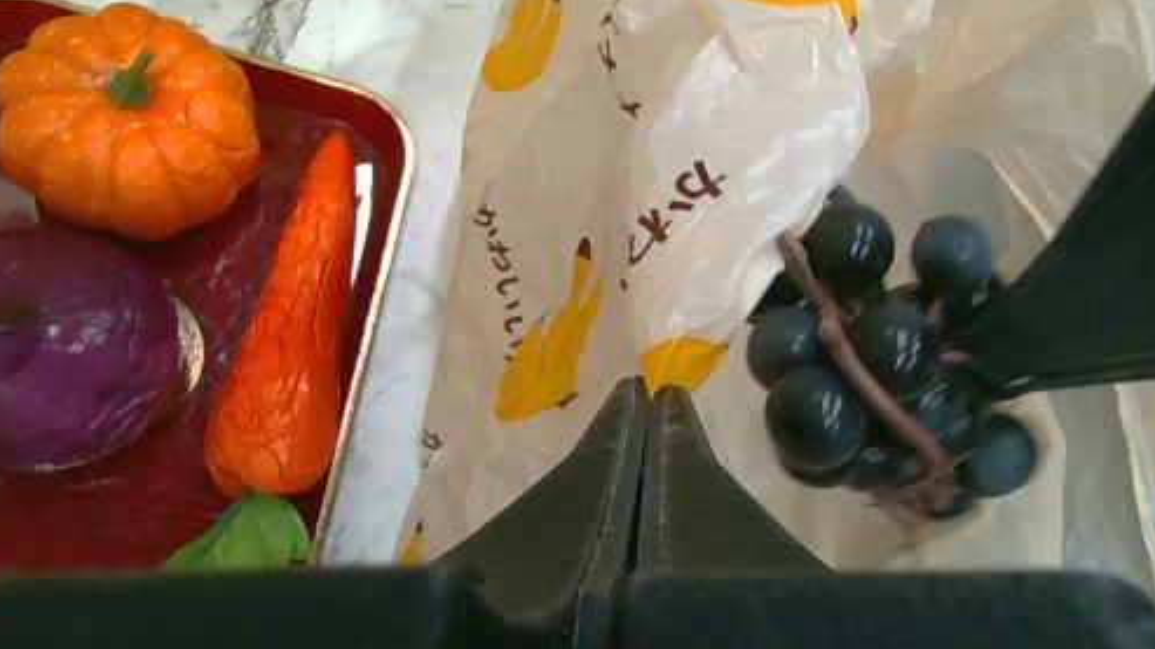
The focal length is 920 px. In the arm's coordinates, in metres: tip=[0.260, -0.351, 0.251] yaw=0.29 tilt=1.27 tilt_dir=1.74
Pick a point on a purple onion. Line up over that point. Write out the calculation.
Purple onion: pixel (48, 343)
Going straight down, the gripper lands at: (658, 405)
Error right in the image ≈ -0.131 m
Error up in the image ≈ 0.045 m
Image right, in the arm's axes = (cos(yaw), sin(yaw)) = (cos(0.29), sin(0.29)) = (0.958, 0.286)
Image up, in the arm's axes = (-sin(yaw), cos(yaw)) = (-0.286, 0.958)
Move = error right · image right + error up · image up = -0.131 · (0.958, 0.286) + 0.045 · (-0.286, 0.958) = (-0.138, 0.006) m
Goal = tip + move = (0.260, -0.351) + (-0.138, 0.006) = (0.122, -0.345) m
Length of the move = √((-0.138)² + 0.006²) = 0.138 m
Lined up before the move (within 0.02 m)? 0.138 ≥ 0.02, so no
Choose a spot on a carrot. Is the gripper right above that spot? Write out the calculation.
Carrot: pixel (286, 338)
Going straight down, the gripper lands at: (658, 405)
Error right in the image ≈ -0.070 m
Error up in the image ≈ 0.063 m
Image right, in the arm's axes = (cos(yaw), sin(yaw)) = (cos(0.29), sin(0.29)) = (0.958, 0.286)
Image up, in the arm's axes = (-sin(yaw), cos(yaw)) = (-0.286, 0.958)
Move = error right · image right + error up · image up = -0.070 · (0.958, 0.286) + 0.063 · (-0.286, 0.958) = (-0.085, 0.040) m
Goal = tip + move = (0.260, -0.351) + (-0.085, 0.040) = (0.175, -0.311) m
Length of the move = √((-0.085)² + 0.040²) = 0.094 m
Lined up (within 0.02 m)? 0.094 ≥ 0.02, so no
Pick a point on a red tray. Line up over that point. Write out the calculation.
Red tray: pixel (392, 162)
Going straight down, the gripper lands at: (658, 405)
Error right in the image ≈ -0.043 m
Error up in the image ≈ 0.145 m
Image right, in the arm's axes = (cos(yaw), sin(yaw)) = (cos(0.29), sin(0.29)) = (0.958, 0.286)
Image up, in the arm's axes = (-sin(yaw), cos(yaw)) = (-0.286, 0.958)
Move = error right · image right + error up · image up = -0.043 · (0.958, 0.286) + 0.145 · (-0.286, 0.958) = (-0.083, 0.127) m
Goal = tip + move = (0.260, -0.351) + (-0.083, 0.127) = (0.177, -0.224) m
Length of the move = √((-0.083)² + 0.127²) = 0.152 m
Lined up before the move (within 0.02 m)? 0.152 ≥ 0.02, so no
